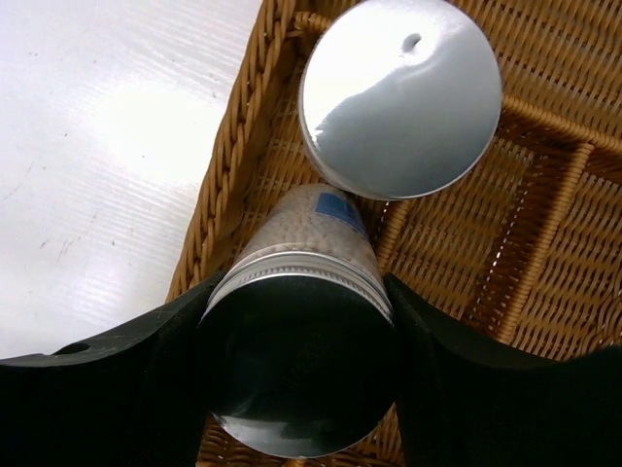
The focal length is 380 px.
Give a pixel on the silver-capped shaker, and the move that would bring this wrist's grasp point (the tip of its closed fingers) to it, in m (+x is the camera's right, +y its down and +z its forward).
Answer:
(296, 360), offset (0.000, 0.012, -0.059)

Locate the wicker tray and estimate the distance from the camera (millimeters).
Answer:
(232,165), 205 millimeters

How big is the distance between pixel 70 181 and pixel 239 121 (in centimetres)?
14.5

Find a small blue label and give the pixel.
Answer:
[337, 207]

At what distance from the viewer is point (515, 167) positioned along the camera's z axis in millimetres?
257

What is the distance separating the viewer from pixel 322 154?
0.108 meters

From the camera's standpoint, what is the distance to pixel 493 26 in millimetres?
244

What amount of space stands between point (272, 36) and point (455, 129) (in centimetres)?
13.1

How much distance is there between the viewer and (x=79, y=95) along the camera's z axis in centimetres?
25.4

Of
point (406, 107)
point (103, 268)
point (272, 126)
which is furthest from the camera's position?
point (103, 268)

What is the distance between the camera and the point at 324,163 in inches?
4.30

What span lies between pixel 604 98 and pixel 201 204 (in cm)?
26.9

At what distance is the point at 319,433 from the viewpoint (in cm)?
9.3

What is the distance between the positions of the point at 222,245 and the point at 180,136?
0.085 metres

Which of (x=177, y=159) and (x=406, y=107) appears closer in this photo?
(x=406, y=107)

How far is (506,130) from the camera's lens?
236mm

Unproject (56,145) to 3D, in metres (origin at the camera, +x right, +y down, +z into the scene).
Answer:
(-0.180, -0.058, 0.259)

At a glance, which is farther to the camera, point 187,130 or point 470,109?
point 187,130

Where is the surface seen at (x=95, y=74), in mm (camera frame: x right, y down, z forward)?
(-150, -105, 253)

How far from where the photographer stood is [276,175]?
25.5 cm
